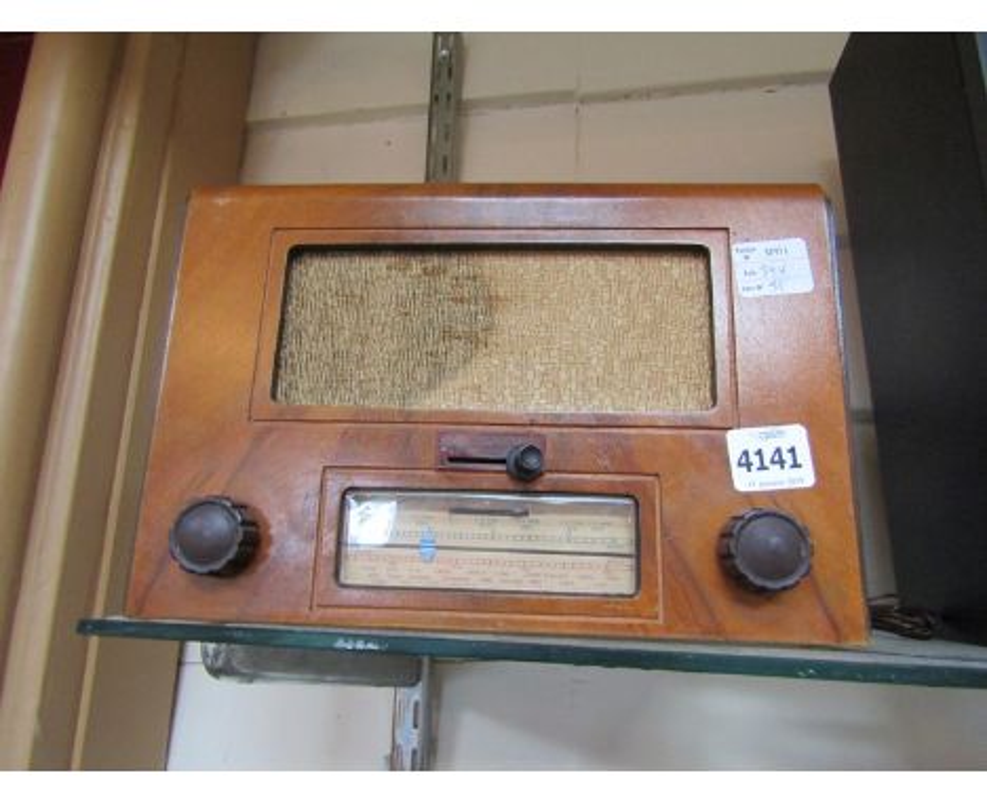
Give the depth of the tuning dial near column 766, row 551 relative to the camera.
[a] 381 millimetres [b] 226 millimetres [c] 134 millimetres [d] 642 millimetres
d
Depth reading at the woven grille cloth near column 498, row 331?
[a] 2742 millimetres [b] 724 millimetres [c] 1409 millimetres [d] 5334 millimetres
b
Estimate depth: the vintage wooden radio near column 507, row 414.
[a] 696 millimetres [b] 1343 millimetres
a
What distance separates the spot at pixel column 382, row 241 from the camera?
[a] 449 millimetres [b] 739 millimetres
b
Now find how far the spot at pixel column 382, row 241 is from the vintage wooden radio near column 507, row 414.
[a] 406 millimetres [b] 90 millimetres [c] 246 millimetres [d] 149 millimetres
d
